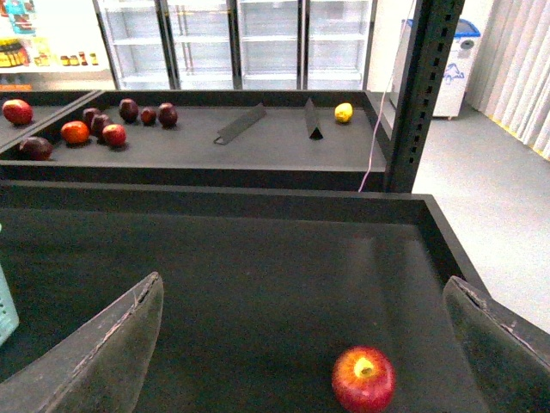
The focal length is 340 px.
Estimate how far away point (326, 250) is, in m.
0.720
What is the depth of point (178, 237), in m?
0.761
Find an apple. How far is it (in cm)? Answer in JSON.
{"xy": [363, 374], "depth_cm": 42.1}
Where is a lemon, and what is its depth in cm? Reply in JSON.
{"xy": [345, 111], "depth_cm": 132.3}
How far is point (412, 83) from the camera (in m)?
0.668
